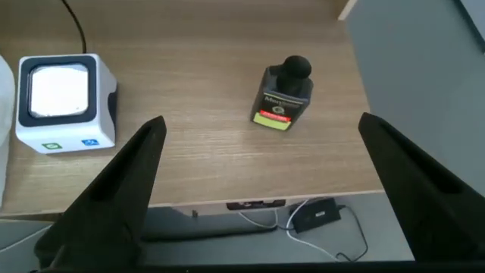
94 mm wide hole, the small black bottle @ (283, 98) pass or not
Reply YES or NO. YES.
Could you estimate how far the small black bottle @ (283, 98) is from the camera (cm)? Approximately 30.7 cm.
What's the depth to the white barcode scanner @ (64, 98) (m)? Approximately 0.304 m.
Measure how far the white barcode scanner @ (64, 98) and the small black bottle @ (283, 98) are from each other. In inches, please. Approximately 10.7 in.
